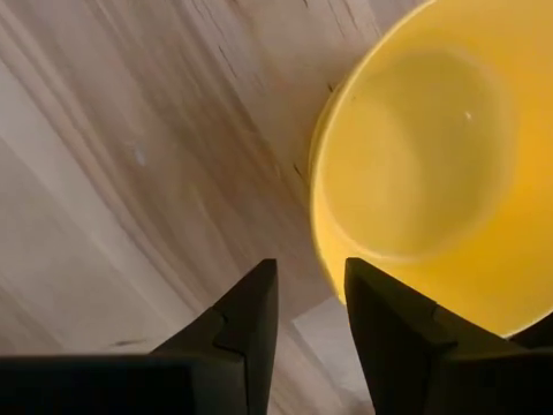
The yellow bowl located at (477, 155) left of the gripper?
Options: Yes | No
No
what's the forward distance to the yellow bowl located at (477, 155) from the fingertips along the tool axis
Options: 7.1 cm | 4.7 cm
7.1 cm
